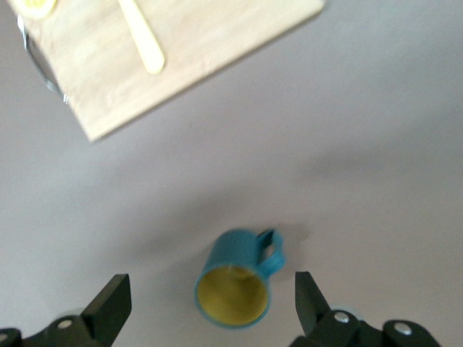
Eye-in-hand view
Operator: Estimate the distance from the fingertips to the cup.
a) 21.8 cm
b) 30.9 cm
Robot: a
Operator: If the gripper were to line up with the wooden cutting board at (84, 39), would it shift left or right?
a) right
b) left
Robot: b
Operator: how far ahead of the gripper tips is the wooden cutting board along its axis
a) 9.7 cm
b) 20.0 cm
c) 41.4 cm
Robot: b
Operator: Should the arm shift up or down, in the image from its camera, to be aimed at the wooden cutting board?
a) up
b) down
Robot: a
